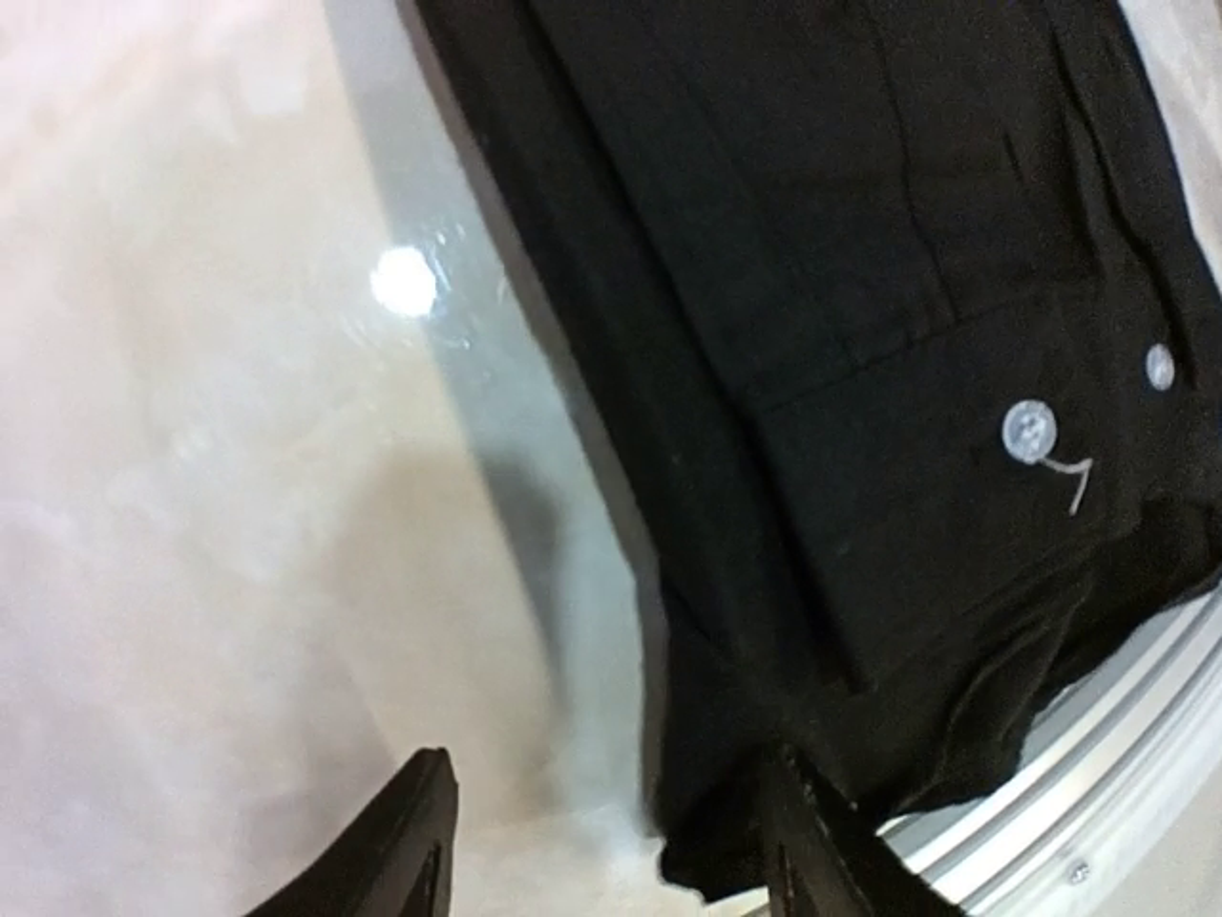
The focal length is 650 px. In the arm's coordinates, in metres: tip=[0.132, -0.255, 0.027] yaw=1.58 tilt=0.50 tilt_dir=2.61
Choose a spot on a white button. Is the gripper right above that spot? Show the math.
White button: pixel (1159, 363)
Spot straight below the gripper: (577, 730)
Gap right in the picture: about 0.165 m
Gap up in the picture: about 0.075 m
Picture right, in the arm's axes = (cos(yaw), sin(yaw)) = (cos(1.58), sin(1.58)) = (-0.009, 1.000)
Picture up, in the arm's axes = (-sin(yaw), cos(yaw)) = (-1.000, -0.009)
Move = gap right * picture right + gap up * picture up = 0.165 * (-0.009, 1.000) + 0.075 * (-1.000, -0.009) = (-0.076, 0.164) m
Target = tip + move = (0.132, -0.255) + (-0.076, 0.164) = (0.056, -0.091) m
Distance to move = sqrt((-0.076)^2 + 0.164^2) = 0.181 m
Lined up (within 0.02 m)? 0.181 >= 0.02, so no
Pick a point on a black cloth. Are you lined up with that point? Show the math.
Black cloth: pixel (829, 230)
Spot straight below the gripper: (577, 730)
Gap right in the picture: about 0.045 m
Gap up in the picture: about 0.093 m
Picture right, in the arm's axes = (cos(yaw), sin(yaw)) = (cos(1.58), sin(1.58)) = (-0.009, 1.000)
Picture up, in the arm's axes = (-sin(yaw), cos(yaw)) = (-1.000, -0.009)
Move = gap right * picture right + gap up * picture up = 0.045 * (-0.009, 1.000) + 0.093 * (-1.000, -0.009) = (-0.093, 0.044) m
Target = tip + move = (0.132, -0.255) + (-0.093, 0.044) = (0.039, -0.211) m
Distance to move = sqrt((-0.093)^2 + 0.044^2) = 0.103 m
Lined up (within 0.02 m)? 0.103 >= 0.02, so no
